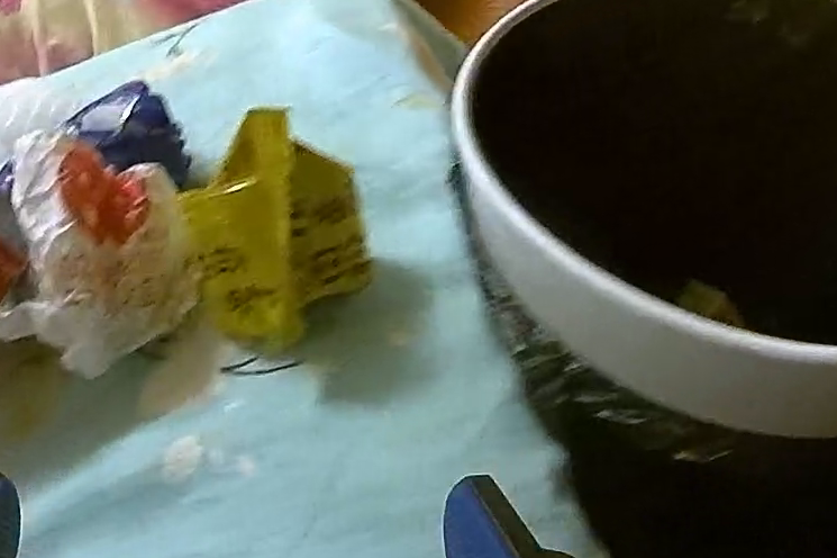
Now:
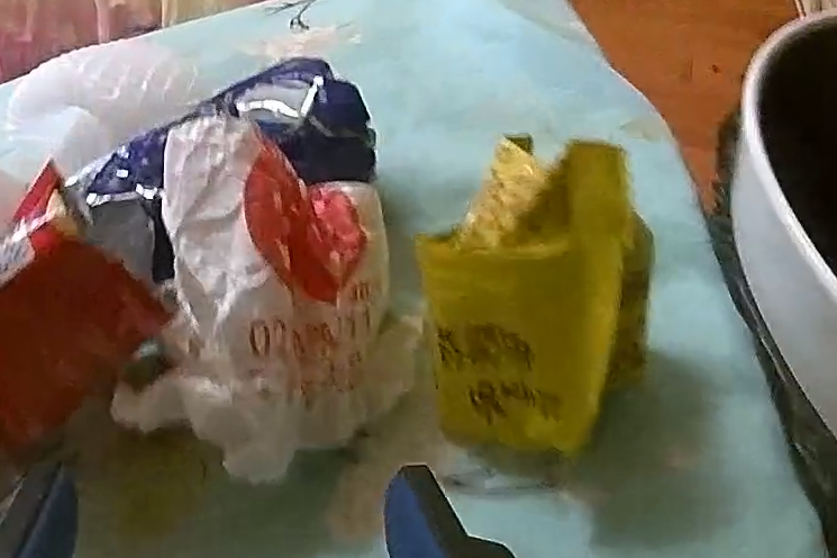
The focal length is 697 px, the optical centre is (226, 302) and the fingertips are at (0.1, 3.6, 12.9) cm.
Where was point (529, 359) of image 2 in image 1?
[249, 266]
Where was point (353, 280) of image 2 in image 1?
[141, 228]
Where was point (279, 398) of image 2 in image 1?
[86, 307]
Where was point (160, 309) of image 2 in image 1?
[16, 259]
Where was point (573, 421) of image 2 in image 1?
[286, 309]
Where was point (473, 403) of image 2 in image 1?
[231, 306]
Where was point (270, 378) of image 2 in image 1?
[78, 293]
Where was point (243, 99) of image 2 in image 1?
[87, 115]
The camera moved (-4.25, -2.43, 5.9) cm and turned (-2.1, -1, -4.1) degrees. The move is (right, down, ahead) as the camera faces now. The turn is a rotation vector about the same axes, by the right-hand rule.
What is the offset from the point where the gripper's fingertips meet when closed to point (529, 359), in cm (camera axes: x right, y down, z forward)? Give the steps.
Match in image 1: (249, 266)
Lens distortion: too large to triangulate
Depth ≈ 11.1 cm
Right of the camera ≈ 5.2 cm
Down from the camera ≈ 1.0 cm
From the fingertips = (right, down, depth) - fingertips = (5.2, 1.0, 11.1) - (0.1, 3.6, 12.9) = (5.1, -2.6, -1.8) cm
Between the fingers? no
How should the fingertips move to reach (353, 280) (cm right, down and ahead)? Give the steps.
Match in image 1: (141, 228)
Lens distortion: small
Corrected for the turn = (141, 228) rotated by (2.1, 1, 4.1) degrees = (159, 197)
Disparity in x = 159 - 353 = -194 px
Pixels from centre = 159 - 226 = -67 px
Depth = (focal length × move right - pixels from centre × move ahead) / disparity = (697 × (-4.25) - (-67) × 5.9) / (-194) = (-2962.25 - (-395.3)) / (-194) = -2566.95 / (-194) = 13.2 cm
Right of the camera = (x - centre x) × depth / focal length = (353 - 226) × 13.2 / 697 = 2.4 cm
Down from the camera = (y - centre y) × depth / focal length = (280 - 302) × 13.2 / 697 = -0.4 cm
From the fingertips = (right, down, depth) - fingertips = (2.4, -0.4, 13.2) - (0.1, 3.6, 12.9) = (2.3, -4.0, 0.3) cm
Between the fingers? no
